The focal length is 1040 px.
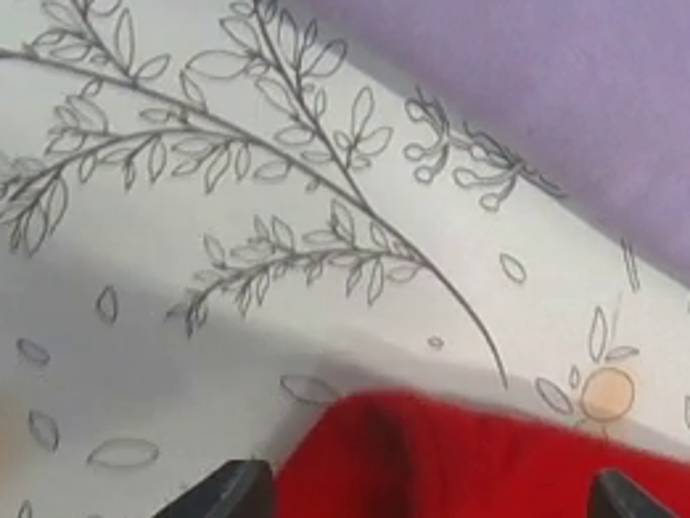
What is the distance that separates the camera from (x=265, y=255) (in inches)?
6.60

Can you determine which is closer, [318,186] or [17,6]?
[17,6]

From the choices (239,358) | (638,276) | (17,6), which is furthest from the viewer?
(638,276)

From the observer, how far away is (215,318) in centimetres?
16.6

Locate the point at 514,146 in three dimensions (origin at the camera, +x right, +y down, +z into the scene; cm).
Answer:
(2.8, -1.8, 16.9)

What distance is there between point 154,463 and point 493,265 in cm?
6.7

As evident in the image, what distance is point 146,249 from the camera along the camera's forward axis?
0.526 ft

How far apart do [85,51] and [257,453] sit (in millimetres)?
68

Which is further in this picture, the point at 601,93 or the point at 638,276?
the point at 638,276

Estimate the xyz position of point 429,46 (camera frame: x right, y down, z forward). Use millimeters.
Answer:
(13, -31, 154)

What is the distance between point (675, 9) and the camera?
163 millimetres

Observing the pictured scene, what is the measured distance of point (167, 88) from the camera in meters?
0.16

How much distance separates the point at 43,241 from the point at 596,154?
3.43 inches

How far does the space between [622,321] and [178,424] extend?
0.09m

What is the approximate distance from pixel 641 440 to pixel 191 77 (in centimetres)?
11.3

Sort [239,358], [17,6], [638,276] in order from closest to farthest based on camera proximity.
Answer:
[17,6] < [239,358] < [638,276]

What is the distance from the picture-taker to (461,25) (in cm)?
15.2

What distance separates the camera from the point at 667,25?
163 mm

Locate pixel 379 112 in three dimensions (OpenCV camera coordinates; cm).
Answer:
(0.6, -2.3, 17.1)

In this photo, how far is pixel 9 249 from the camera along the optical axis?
0.15 m

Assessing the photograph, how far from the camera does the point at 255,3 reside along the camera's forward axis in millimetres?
161

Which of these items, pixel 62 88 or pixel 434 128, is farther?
pixel 434 128

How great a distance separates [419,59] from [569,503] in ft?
0.28
